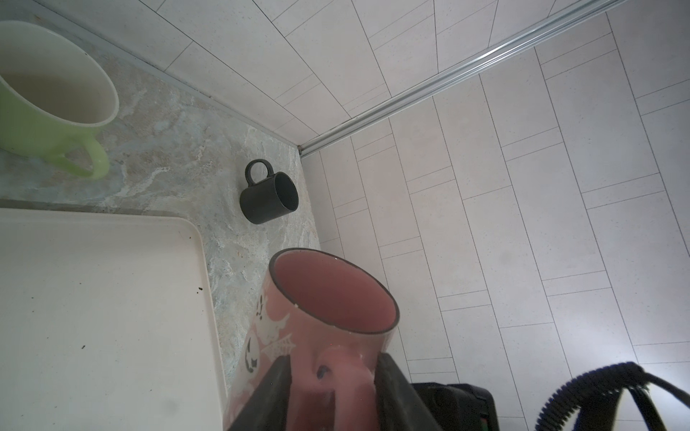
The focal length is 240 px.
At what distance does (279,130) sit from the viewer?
0.74 metres

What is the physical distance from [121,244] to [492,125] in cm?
82.9

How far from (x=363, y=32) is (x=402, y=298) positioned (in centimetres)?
65.1

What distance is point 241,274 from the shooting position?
469 mm

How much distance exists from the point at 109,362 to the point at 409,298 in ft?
2.23

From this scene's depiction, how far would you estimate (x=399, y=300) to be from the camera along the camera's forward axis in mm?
754

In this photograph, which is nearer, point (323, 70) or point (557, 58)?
point (323, 70)

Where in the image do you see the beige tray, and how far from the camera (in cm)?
(93, 298), 27.2 cm

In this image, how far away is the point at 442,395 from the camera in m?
0.12

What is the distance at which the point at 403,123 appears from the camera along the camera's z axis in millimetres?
742

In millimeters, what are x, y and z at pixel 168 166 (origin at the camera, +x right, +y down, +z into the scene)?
(-268, -97, 393)

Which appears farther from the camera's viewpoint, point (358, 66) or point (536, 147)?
point (536, 147)

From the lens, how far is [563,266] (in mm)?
590

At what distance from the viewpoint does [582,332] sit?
1.889ft

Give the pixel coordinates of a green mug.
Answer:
[49,97]

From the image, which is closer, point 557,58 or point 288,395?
point 288,395

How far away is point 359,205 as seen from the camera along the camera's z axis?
31.68 inches

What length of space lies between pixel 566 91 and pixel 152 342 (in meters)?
0.96

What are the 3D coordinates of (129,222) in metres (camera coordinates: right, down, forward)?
(-0.270, -0.009, 0.320)
